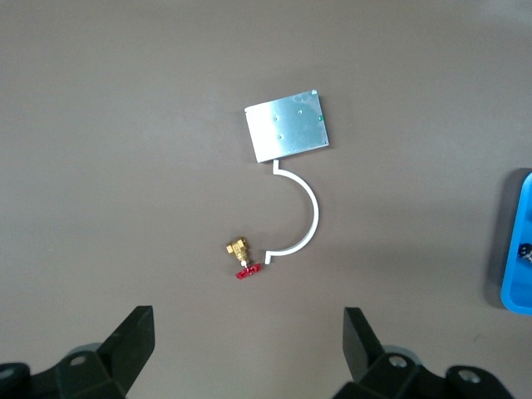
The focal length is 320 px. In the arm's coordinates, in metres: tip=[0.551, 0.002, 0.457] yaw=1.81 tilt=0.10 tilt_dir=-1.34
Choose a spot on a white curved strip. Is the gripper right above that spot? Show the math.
White curved strip: pixel (279, 172)
Spot straight below the gripper: (286, 214)
Gap right in the image ≈ -0.011 m
Gap up in the image ≈ 0.080 m
Image right, in the arm's axes = (cos(yaw), sin(yaw)) = (cos(1.81), sin(1.81)) = (-0.237, 0.972)
Image up, in the arm's axes = (-sin(yaw), cos(yaw)) = (-0.972, -0.237)
Move = gap right * image right + gap up * image up = -0.011 * (-0.237, 0.972) + 0.080 * (-0.972, -0.237) = (-0.075, -0.030) m
Goal = tip + move = (0.551, 0.002) + (-0.075, -0.030) = (0.476, -0.028) m
Length of the move = sqrt((-0.075)^2 + (-0.030)^2) = 0.081 m
Lined up (within 0.02 m)? 0.081 >= 0.02, so no
